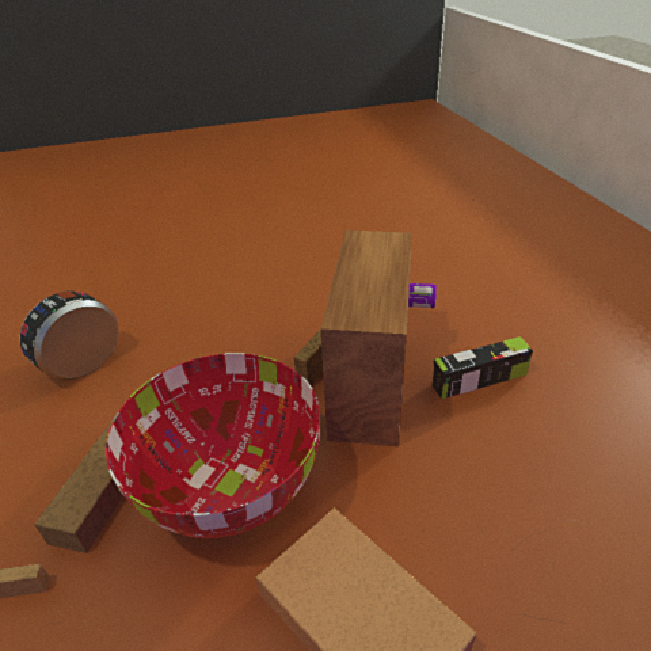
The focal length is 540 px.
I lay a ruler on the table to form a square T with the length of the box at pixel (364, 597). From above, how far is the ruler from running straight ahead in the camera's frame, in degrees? ~47°
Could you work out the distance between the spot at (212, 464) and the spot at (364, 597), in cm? ~18.1 centimeters
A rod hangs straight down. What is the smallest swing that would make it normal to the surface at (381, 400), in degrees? ~90°
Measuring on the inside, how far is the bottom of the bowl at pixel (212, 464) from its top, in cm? ~8.1 centimeters
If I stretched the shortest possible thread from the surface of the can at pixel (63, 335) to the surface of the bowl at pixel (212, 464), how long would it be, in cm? ~14.1 centimeters
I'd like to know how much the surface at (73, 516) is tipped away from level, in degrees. ~0°
